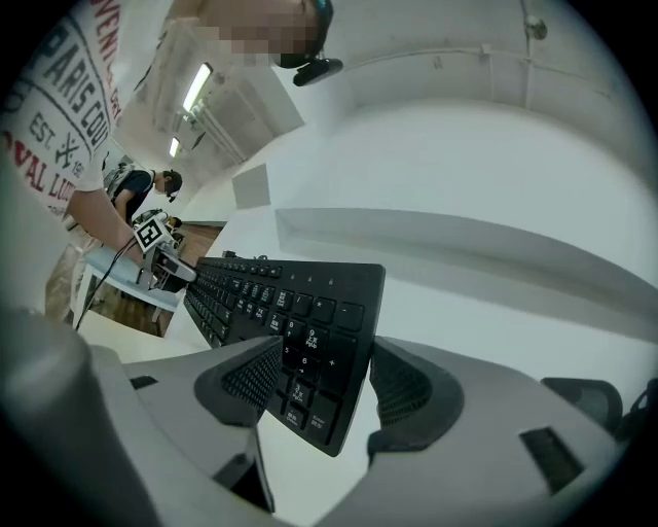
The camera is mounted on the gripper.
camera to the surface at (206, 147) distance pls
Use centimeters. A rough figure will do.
About 197 cm
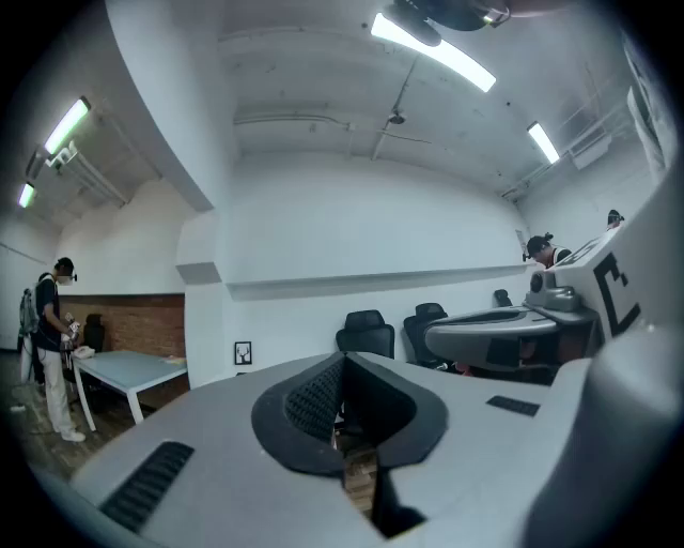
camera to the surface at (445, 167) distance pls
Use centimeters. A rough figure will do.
About 205 cm
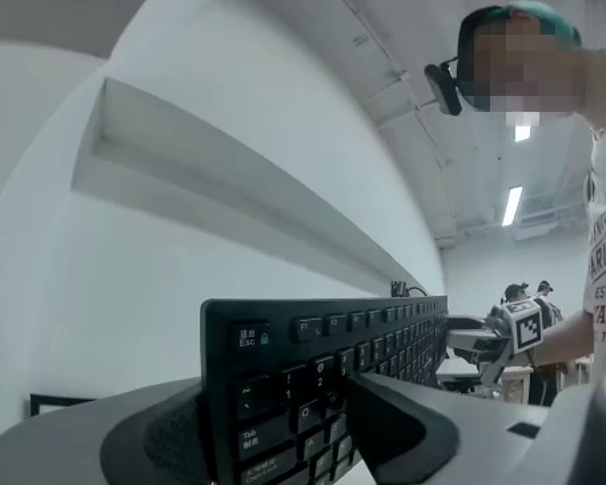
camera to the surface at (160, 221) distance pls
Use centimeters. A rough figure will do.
About 38 cm
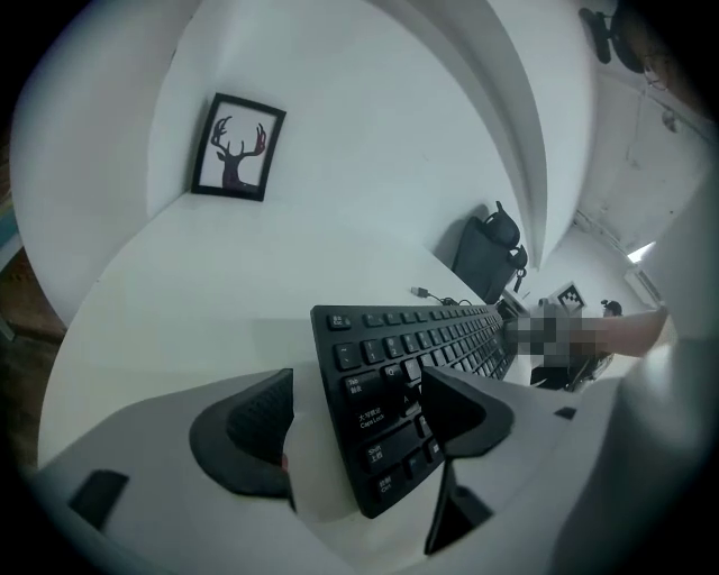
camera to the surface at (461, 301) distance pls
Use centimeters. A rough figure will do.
About 42 cm
